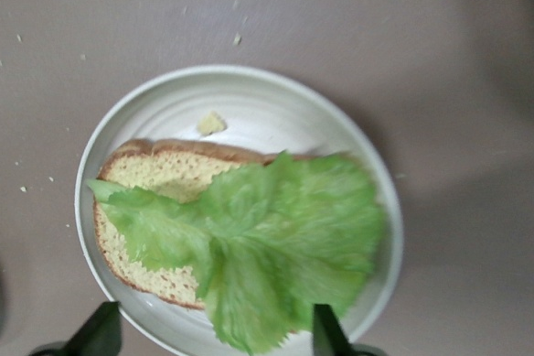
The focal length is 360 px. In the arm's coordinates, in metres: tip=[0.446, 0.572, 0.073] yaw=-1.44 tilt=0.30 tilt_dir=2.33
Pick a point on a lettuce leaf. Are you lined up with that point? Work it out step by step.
Lettuce leaf: at (279, 239)
Going straight down, the gripper lands at: (237, 278)
Error right in the picture ≈ 0.021 m
Error up in the picture ≈ 0.020 m
Picture right, in the arm's axes = (cos(yaw), sin(yaw)) = (cos(-1.44), sin(-1.44)) = (0.130, -0.991)
Picture up, in the arm's axes = (-sin(yaw), cos(yaw)) = (0.991, 0.130)
Move = error right · picture right + error up · picture up = 0.021 · (0.130, -0.991) + 0.020 · (0.991, 0.130) = (0.023, -0.018) m
Target = tip + move = (0.446, 0.572) + (0.023, -0.018) = (0.469, 0.554) m
Distance to move = √(0.023² + (-0.018)²) = 0.029 m
Lined up (within 0.02 m)? 0.029 ≥ 0.02, so no
